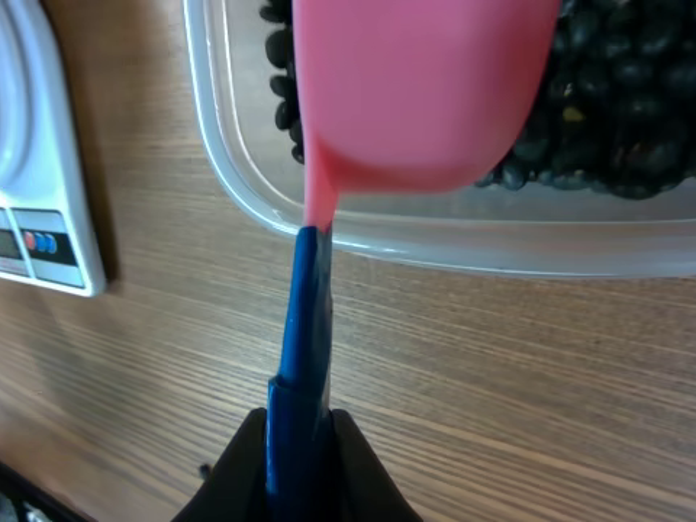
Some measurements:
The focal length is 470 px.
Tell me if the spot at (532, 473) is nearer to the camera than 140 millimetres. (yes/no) no
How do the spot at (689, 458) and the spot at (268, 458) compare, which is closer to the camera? Pretty sure it's the spot at (268, 458).
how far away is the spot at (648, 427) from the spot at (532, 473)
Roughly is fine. That's roughly 49 millimetres.
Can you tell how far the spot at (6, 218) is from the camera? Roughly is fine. It's 316 millimetres away.
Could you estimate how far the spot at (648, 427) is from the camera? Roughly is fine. The camera is 178 millimetres from the spot at (648, 427).
